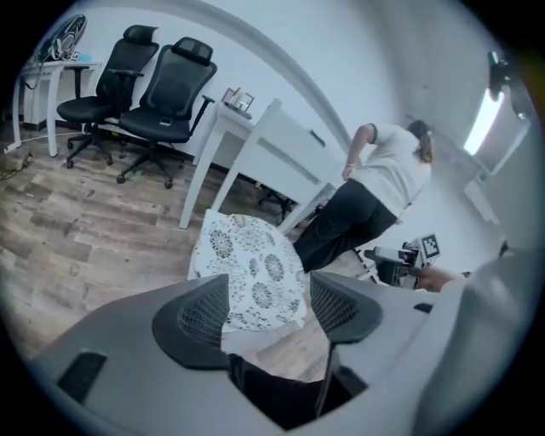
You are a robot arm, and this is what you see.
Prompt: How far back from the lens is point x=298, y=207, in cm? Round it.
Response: 59

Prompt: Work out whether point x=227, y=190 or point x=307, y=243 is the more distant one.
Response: point x=307, y=243

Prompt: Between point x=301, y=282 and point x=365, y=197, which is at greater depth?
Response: point x=365, y=197

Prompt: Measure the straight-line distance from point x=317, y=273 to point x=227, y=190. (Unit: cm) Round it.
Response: 42

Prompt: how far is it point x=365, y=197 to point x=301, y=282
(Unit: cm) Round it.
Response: 52

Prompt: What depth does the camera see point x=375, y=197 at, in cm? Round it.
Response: 56

